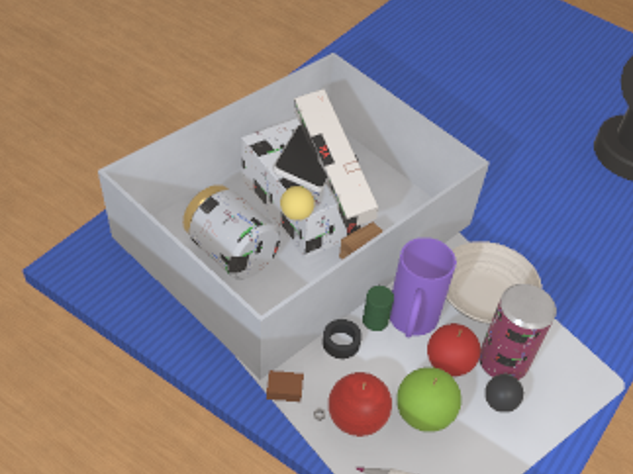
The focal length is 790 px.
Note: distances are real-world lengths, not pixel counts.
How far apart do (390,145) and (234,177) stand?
0.236m

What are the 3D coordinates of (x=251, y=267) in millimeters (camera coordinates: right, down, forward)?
(-82, 40, 1020)

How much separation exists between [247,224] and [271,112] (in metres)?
0.235

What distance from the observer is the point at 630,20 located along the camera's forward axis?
213.4 centimetres

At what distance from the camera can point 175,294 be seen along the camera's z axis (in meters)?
1.010

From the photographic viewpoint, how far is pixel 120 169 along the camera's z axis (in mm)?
1009

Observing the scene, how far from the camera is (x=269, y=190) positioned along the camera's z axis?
1086 mm

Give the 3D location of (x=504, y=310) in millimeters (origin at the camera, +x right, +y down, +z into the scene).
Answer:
(215, 84, 883)

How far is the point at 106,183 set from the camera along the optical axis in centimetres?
98.9

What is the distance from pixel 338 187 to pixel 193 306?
0.773ft

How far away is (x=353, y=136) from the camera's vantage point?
1239mm

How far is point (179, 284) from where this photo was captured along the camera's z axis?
0.982 metres

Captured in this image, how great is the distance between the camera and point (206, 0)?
254.9 cm

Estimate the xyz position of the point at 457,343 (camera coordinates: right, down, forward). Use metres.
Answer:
(0.168, 0.127, 0.921)

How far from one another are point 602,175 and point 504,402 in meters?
0.500

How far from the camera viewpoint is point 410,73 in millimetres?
1371
